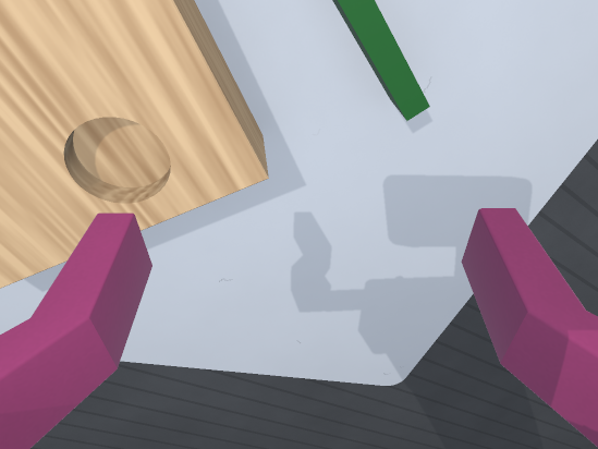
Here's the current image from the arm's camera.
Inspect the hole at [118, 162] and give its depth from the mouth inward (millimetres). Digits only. 11
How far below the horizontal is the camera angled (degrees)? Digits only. 50
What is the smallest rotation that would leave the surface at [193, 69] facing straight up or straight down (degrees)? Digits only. 0
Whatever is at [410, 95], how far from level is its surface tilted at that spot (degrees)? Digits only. 0
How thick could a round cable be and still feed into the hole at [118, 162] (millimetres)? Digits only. 36
